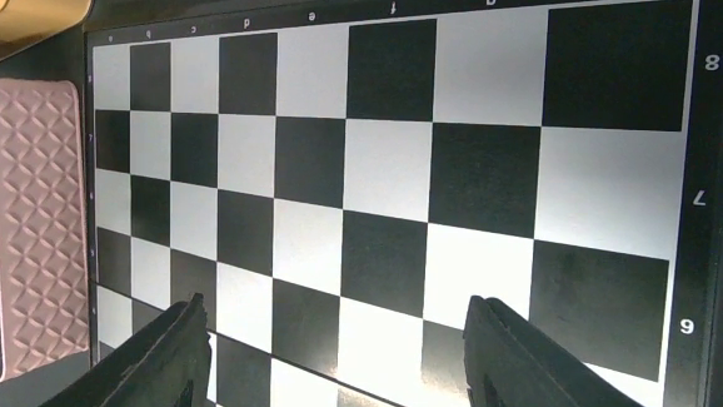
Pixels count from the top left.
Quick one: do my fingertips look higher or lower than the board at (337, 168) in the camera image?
lower

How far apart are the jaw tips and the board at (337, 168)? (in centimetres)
8.2cm

